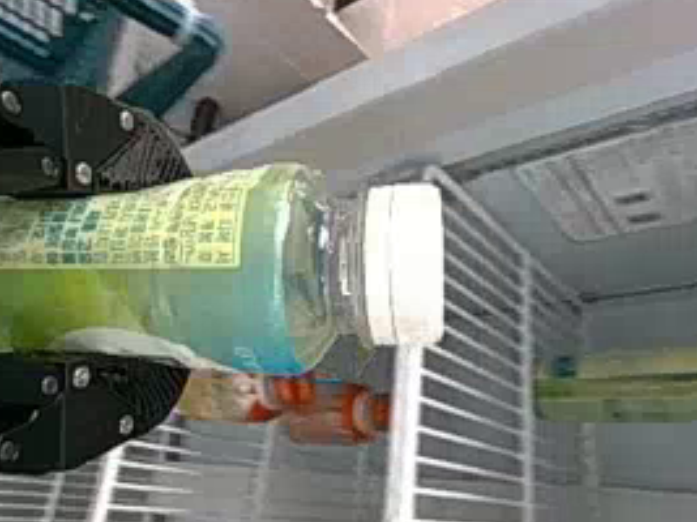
what depth is the spot at pixel 58,358 at
Roughly is fine. Reply in plain English. I'd estimate 5in.
Is the camera more than 9in away from the spot at pixel 630,244? Reply YES or NO. YES
The spot at pixel 189,131 or the spot at pixel 465,181, which one's closer? Reply in plain English. Closer: the spot at pixel 465,181
How far into the scene is the spot at pixel 455,66, counting from the camera? Roughly is fine. Reply in plain English. I'd estimate 12in.
What's nearer the camera in this picture, the spot at pixel 674,225 or the spot at pixel 479,134? Reply in plain English. The spot at pixel 479,134 is closest.
